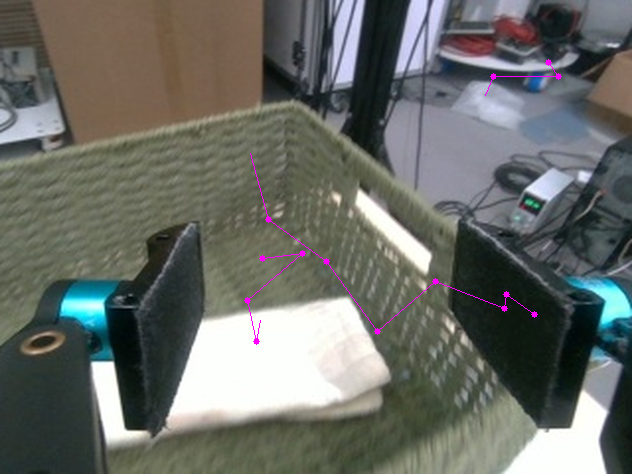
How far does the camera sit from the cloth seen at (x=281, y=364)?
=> 26.9 cm
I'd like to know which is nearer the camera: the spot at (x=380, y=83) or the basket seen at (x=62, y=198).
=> The basket seen at (x=62, y=198)
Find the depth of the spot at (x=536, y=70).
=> 232.7 cm
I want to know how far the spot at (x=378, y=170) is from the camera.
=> 27.2 cm
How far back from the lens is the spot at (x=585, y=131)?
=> 213.7 cm
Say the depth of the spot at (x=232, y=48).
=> 152.7 cm
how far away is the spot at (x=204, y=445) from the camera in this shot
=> 24.8 cm
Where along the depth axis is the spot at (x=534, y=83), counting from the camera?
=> 244.4 cm
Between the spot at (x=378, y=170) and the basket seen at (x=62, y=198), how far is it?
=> 21.1 cm
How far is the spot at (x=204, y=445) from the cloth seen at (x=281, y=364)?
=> 6.5 cm
